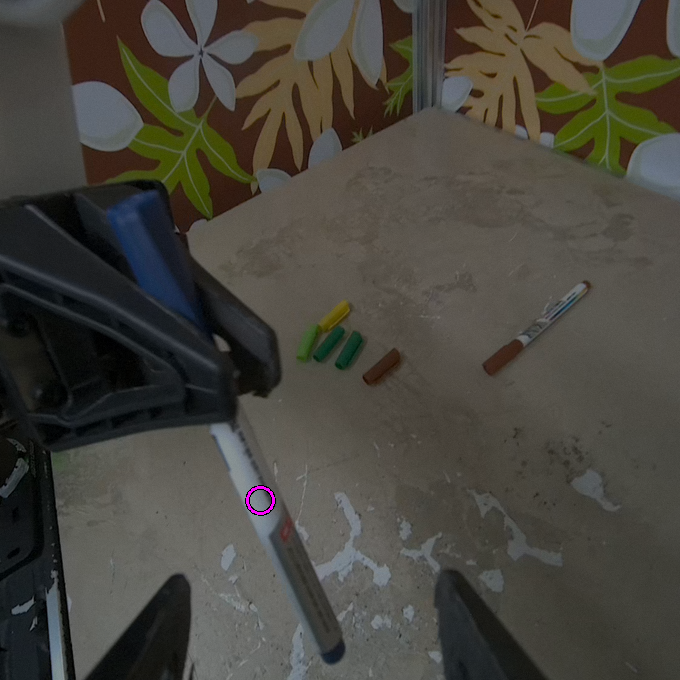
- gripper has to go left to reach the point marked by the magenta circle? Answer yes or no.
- yes
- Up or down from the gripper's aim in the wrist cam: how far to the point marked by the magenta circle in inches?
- 0.3 inches up
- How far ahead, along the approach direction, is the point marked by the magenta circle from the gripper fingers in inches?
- 0.9 inches
